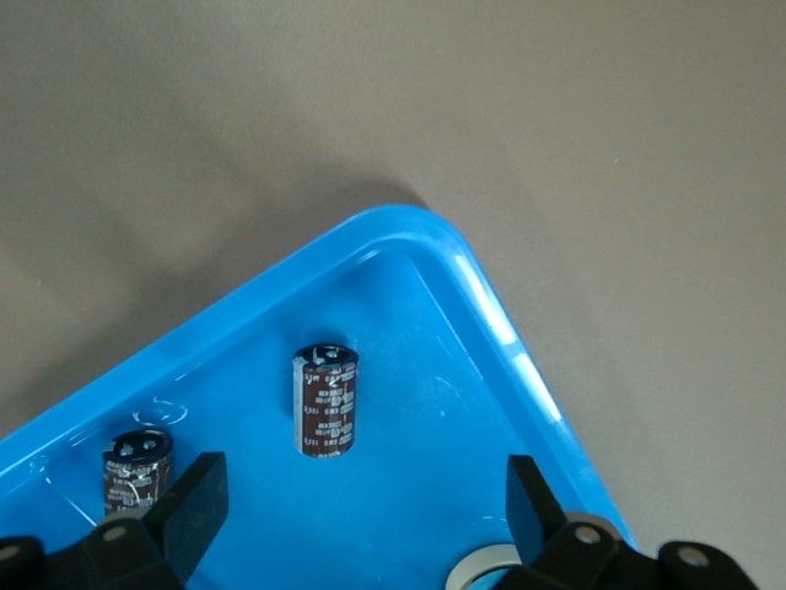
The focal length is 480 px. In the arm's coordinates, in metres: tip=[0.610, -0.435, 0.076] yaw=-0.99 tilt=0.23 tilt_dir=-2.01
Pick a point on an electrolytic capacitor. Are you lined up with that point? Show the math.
Electrolytic capacitor: at (326, 368)
Spot straight below the gripper: (358, 399)
Error right in the image ≈ -0.013 m
Error up in the image ≈ 0.020 m
Image right, in the arm's axes = (cos(yaw), sin(yaw)) = (cos(-0.99), sin(-0.99)) = (0.549, -0.836)
Image up, in the arm's axes = (-sin(yaw), cos(yaw)) = (0.836, 0.549)
Move = error right * image right + error up * image up = -0.013 * (0.549, -0.836) + 0.020 * (0.836, 0.549) = (0.010, 0.022) m
New position = tip + move = (0.610, -0.435) + (0.010, 0.022) = (0.620, -0.413) m
Length of the move = sqrt(0.010^2 + 0.022^2) = 0.024 m
Lined up (within 0.02 m)? 0.024 >= 0.02, so no
